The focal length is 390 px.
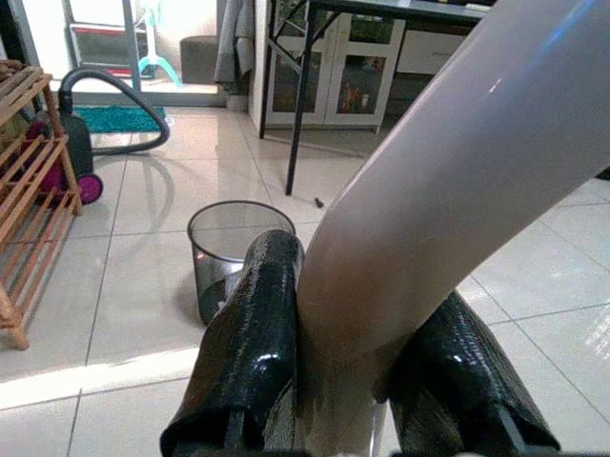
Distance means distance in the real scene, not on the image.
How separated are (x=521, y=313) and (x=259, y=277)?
3.964 ft

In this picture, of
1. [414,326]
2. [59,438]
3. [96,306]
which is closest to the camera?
[414,326]

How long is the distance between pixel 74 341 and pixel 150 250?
0.312 metres

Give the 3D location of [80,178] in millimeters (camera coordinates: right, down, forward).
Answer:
(-673, -140, 1156)

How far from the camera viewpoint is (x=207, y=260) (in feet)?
2.606

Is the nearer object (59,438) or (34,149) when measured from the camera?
(59,438)

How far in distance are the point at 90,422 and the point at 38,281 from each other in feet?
1.269

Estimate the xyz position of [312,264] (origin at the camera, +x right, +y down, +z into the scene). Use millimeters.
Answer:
(1, 6, 60)

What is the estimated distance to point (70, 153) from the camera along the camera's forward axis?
1.114 metres

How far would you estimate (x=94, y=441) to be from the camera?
69.4cm

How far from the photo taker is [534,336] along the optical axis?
3.351 ft

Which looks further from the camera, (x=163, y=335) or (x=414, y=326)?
(x=163, y=335)

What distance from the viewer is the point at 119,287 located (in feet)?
3.171

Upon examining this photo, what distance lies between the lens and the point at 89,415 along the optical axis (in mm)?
726

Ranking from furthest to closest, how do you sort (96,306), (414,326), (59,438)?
(96,306), (59,438), (414,326)

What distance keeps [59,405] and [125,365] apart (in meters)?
0.126

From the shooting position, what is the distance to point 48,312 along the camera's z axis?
2.891ft

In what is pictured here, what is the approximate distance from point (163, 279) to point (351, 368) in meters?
1.021

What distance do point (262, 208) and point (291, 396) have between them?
2.902 feet

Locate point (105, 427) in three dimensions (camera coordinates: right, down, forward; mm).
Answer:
(-369, 372, 714)

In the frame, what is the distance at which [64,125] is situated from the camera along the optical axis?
1099 millimetres

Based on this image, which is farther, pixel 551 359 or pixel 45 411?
pixel 551 359

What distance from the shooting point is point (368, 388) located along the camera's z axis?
0.068 m
